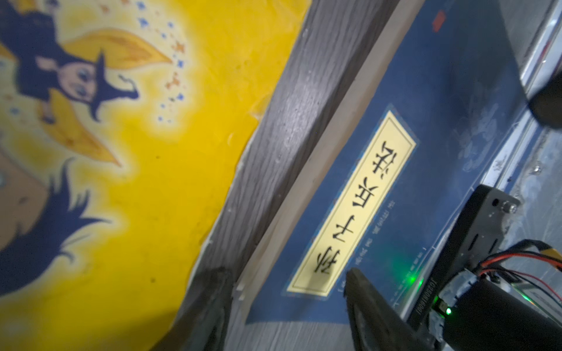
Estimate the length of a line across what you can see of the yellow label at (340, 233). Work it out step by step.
True size ≈ 9.0 cm
Edges: (306, 293), (402, 127)
Size in pixels = √((402 - 306)² + (293 - 127)²) = 192 px
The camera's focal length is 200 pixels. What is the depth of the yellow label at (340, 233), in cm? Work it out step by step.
Distance = focal length × true size / size in pixels = 200 × 9.0 / 192 = 9.4 cm
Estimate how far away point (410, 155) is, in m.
0.104
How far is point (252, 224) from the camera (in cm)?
9.1
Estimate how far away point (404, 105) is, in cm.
9.1
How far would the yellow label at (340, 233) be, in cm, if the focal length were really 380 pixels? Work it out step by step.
Distance = focal length × true size / size in pixels = 380 × 9.0 / 192 = 17.8 cm
